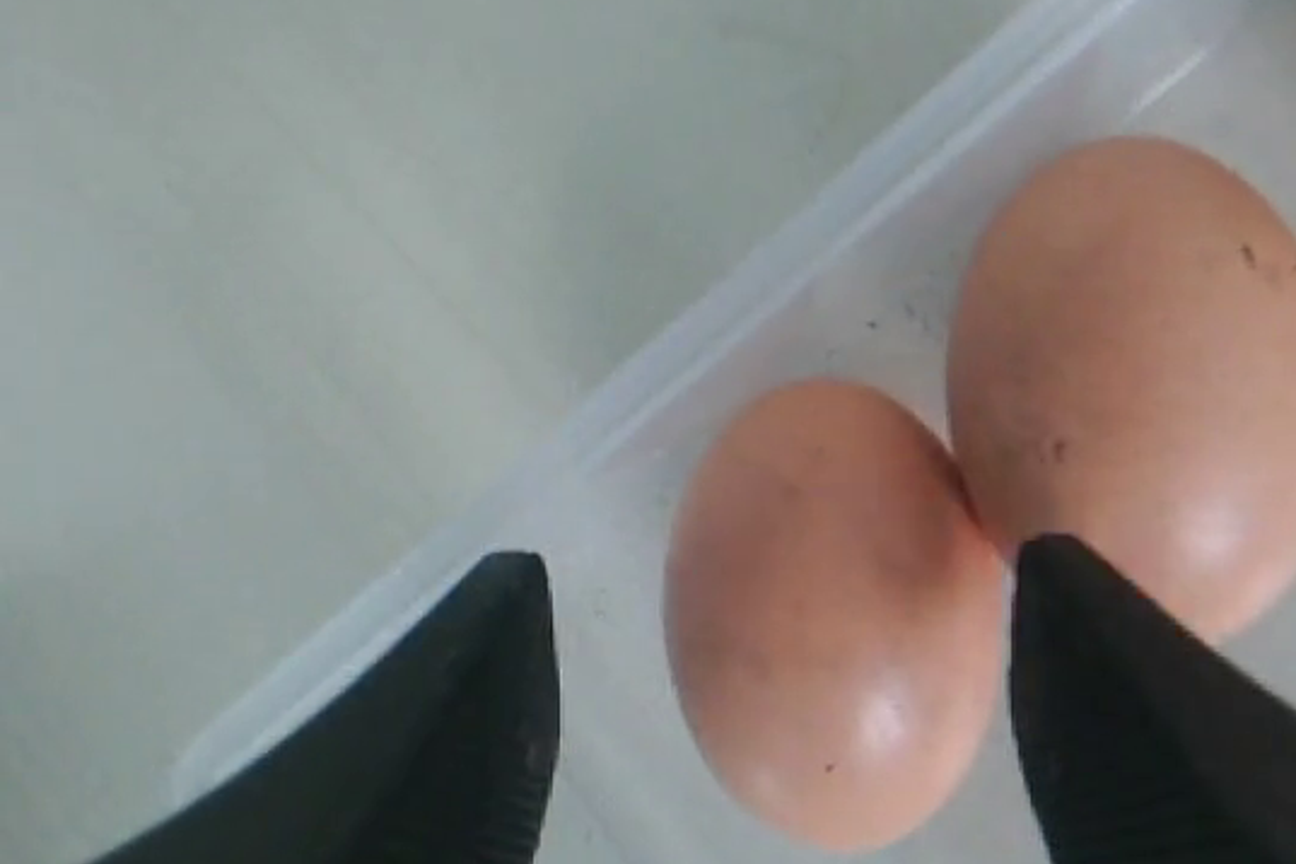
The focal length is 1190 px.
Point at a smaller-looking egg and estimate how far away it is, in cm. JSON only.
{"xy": [831, 614], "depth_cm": 13.1}
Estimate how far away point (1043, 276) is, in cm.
13.1
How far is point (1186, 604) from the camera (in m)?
0.12
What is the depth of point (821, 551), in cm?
13.3
